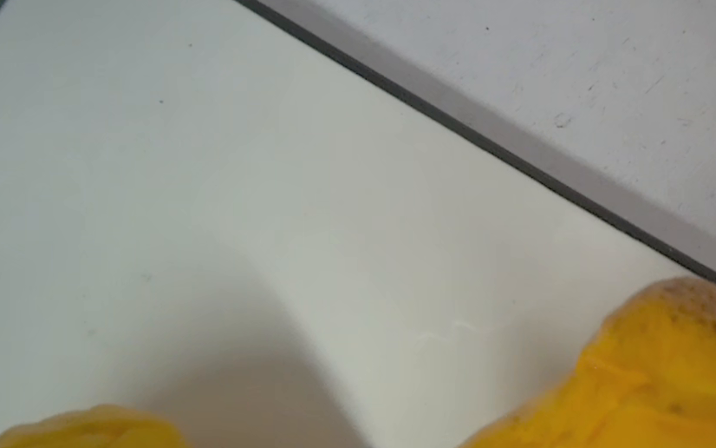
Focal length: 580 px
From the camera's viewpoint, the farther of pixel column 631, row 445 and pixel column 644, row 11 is pixel column 644, row 11.
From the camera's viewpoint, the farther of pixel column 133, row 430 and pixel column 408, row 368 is pixel column 408, row 368.
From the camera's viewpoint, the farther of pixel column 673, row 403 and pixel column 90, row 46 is pixel column 90, row 46.
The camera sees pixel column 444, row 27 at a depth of 170 millimeters.
